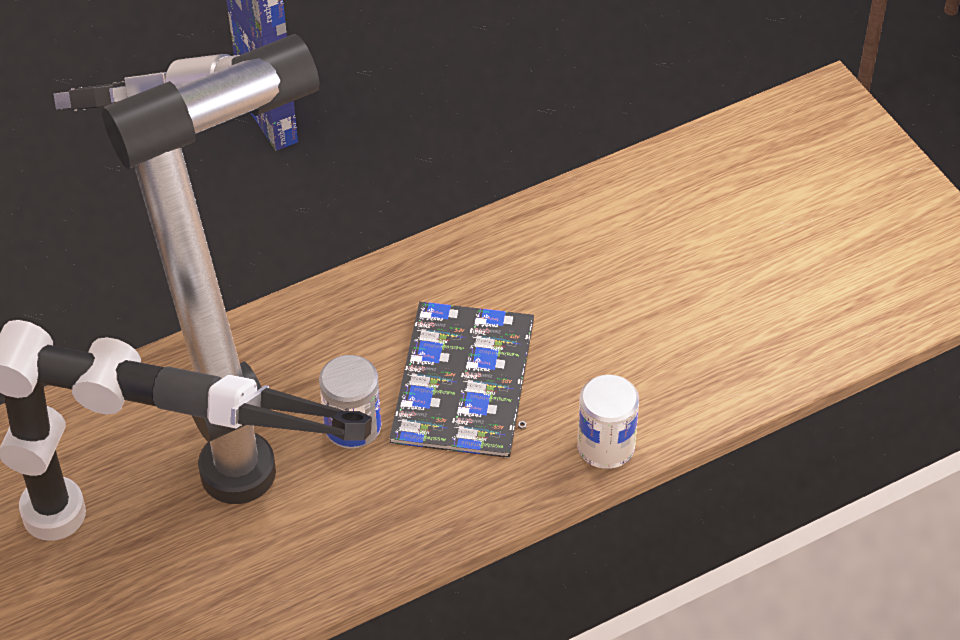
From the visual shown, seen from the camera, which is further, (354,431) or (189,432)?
(189,432)

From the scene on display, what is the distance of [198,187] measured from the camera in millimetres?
4222

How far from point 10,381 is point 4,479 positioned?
35.1 cm

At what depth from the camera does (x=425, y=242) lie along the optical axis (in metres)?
2.979

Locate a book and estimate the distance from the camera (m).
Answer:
(463, 379), 2.818 m

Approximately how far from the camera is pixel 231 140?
4300 millimetres

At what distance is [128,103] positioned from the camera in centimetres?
234.4

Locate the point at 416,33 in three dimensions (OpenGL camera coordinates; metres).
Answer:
(-0.132, 0.598, -4.486)

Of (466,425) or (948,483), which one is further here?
(466,425)

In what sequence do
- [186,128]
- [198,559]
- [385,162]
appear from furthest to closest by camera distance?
[385,162]
[198,559]
[186,128]

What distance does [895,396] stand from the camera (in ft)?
12.788

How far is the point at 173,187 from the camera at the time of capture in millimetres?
2396

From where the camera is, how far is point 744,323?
2.887 m

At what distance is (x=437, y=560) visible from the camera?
265.9 cm

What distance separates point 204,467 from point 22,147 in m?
1.766

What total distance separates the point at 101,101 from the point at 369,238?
1.559m

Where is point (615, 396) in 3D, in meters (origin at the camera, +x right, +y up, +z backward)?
(0.169, -0.095, -2.677)

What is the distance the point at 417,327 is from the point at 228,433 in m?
0.360
